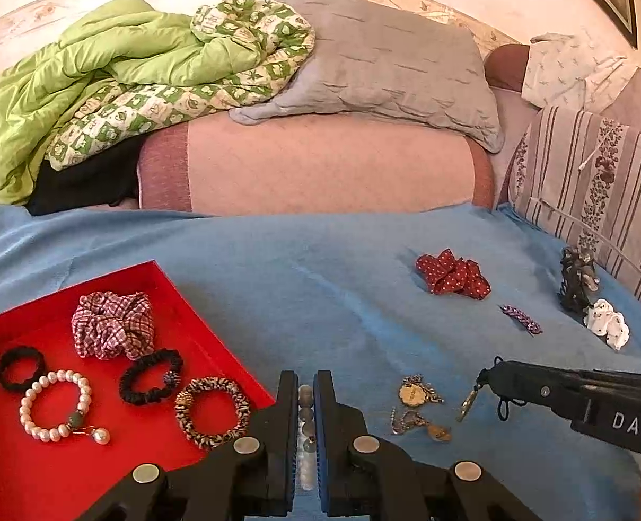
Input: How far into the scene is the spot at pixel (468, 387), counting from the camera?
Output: 25.2 cm
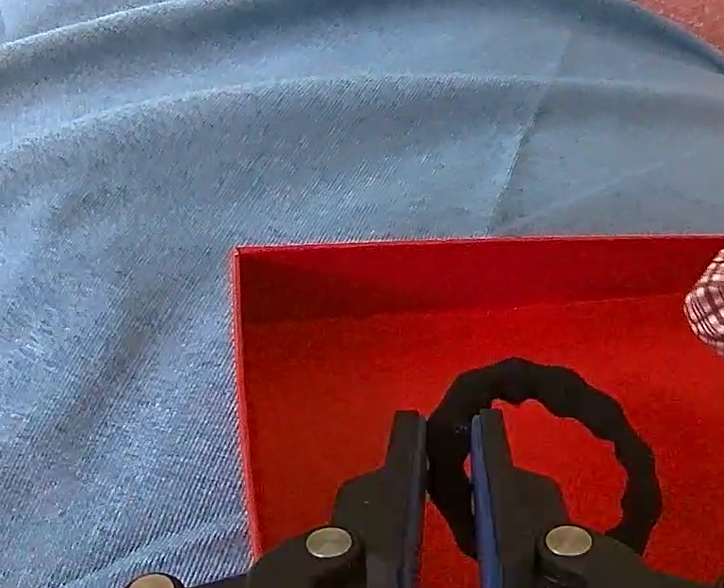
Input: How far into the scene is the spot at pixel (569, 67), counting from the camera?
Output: 29.0 cm
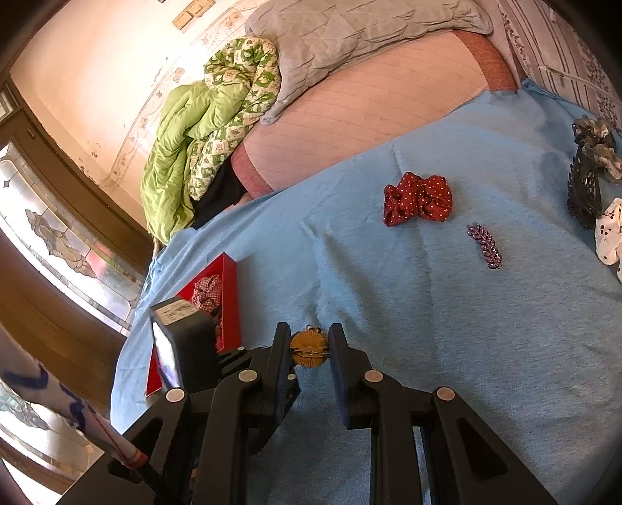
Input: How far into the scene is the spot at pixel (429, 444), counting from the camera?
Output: 5.5 cm
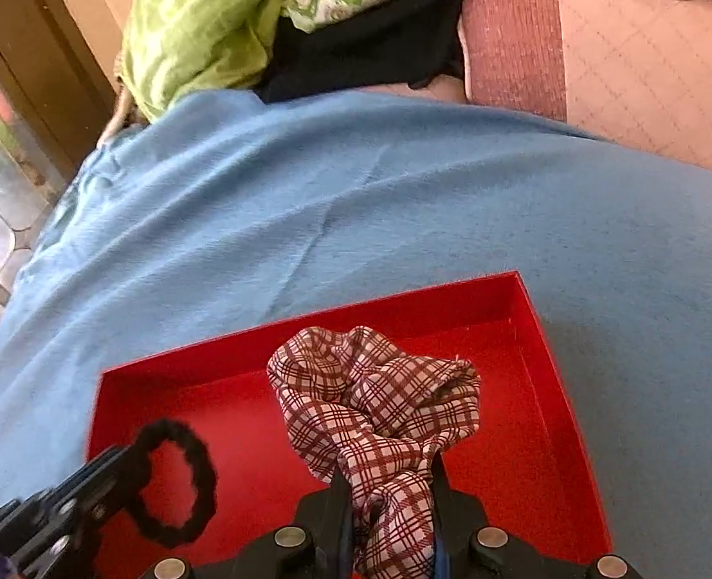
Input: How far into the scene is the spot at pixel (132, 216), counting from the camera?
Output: 33.7 cm
